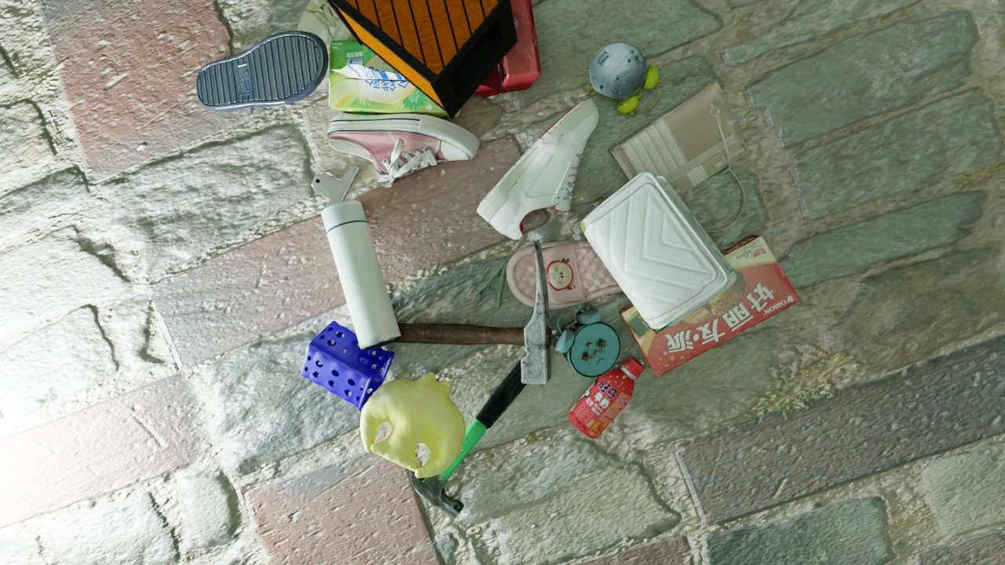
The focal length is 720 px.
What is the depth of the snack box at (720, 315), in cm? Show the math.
Edges: (637, 344), (779, 264)
Actual span ≈ 24.6 cm
Apparent span = √((779 − 637)² + (344 − 264)²) = 163 px
Depth = focal length × actual span / apparent span = 720 × 24.6 / 163 = 108.7 cm
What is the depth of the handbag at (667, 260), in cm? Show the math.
Edges: (614, 192), (698, 308)
Actual span ≈ 20.4 cm
Apparent span = √((698 − 614)² + (308 − 192)²) = 143 px
Depth = focal length × actual span / apparent span = 720 × 20.4 / 143 = 102.7 cm
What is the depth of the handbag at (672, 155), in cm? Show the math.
Edges: (662, 115), (734, 224)
Actual span ≈ 19.5 cm
Apparent span = √((734 − 662)² + (224 − 115)²) = 131 px
Depth = focal length × actual span / apparent span = 720 × 19.5 / 131 = 107.2 cm
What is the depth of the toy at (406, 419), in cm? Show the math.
Edges: (359, 425), (466, 425)
Actual span ≈ 16.7 cm
Apparent span = 466 − 359 = 107 px
Depth = focal length × actual span / apparent span = 720 × 16.7 / 107 = 112.4 cm
